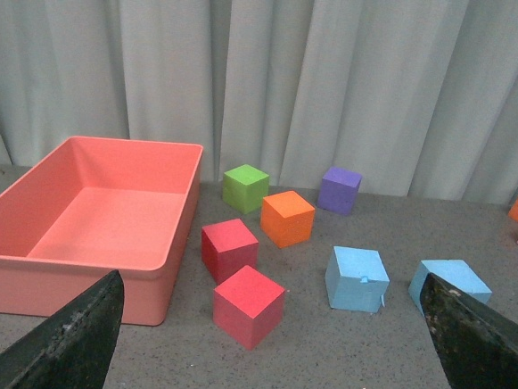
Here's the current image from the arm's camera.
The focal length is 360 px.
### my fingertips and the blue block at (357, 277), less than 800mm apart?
yep

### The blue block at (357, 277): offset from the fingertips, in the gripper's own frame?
136mm right, 209mm down and 258mm forward

